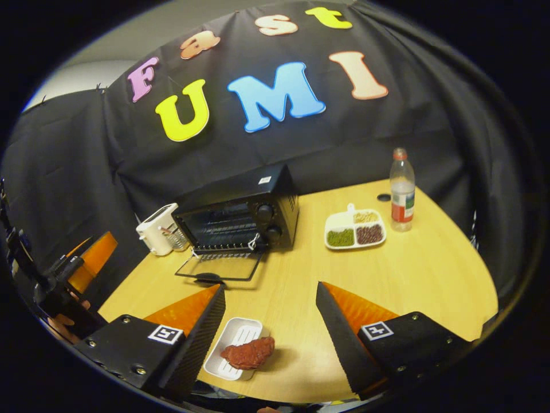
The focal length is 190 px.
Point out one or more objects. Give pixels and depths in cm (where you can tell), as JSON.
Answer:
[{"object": "single electric oven", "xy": [236, 215], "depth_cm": 65.9}, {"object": "small white tray", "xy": [219, 365]}]

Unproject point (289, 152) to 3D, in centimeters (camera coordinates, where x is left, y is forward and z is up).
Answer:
(-5.5, 67.7, 23.6)

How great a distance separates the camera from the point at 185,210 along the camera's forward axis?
1.558ft

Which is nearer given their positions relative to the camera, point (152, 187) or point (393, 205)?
point (393, 205)

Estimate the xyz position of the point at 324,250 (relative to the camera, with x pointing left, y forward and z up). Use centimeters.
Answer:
(-12.4, 43.4, -12.3)

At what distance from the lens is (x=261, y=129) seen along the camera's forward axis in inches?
25.76

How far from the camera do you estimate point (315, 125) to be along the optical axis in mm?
600

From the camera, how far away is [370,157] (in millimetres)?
609

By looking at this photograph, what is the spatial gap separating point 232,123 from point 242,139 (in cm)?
9.0

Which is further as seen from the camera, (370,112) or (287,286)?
(370,112)

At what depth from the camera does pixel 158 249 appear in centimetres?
63.7

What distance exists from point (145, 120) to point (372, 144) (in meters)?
1.10

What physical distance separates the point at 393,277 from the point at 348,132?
550 millimetres

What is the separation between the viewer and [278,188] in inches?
17.43

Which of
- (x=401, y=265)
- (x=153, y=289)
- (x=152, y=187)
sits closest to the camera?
(x=401, y=265)

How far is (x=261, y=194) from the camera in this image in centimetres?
40.3

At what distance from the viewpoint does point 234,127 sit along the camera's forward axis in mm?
672

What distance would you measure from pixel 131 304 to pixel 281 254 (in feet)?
1.81
